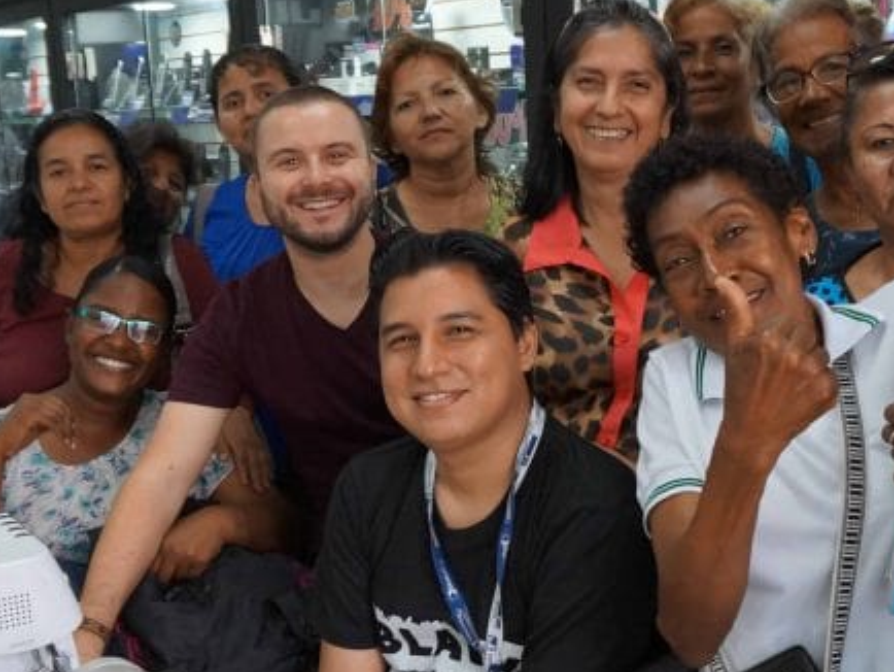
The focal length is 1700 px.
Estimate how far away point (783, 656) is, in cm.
190.9
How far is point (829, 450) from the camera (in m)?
1.96
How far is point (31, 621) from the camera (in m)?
1.99
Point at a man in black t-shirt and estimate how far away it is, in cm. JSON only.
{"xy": [478, 586], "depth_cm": 203.9}
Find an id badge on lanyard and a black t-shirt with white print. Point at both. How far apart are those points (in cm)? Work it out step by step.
Id badge on lanyard: pixel (460, 613), depth ≈ 202.6 cm
Black t-shirt with white print: pixel (542, 594), depth ≈ 199.3 cm
Offset in the image plane ≈ 10.1 cm
Depth offset = 202.6 - 199.3 = 3.3 cm
Straight-line distance = √(offset in the image plane² + depth offset²) = √(10.1² + 3.3²) = 10.6 cm
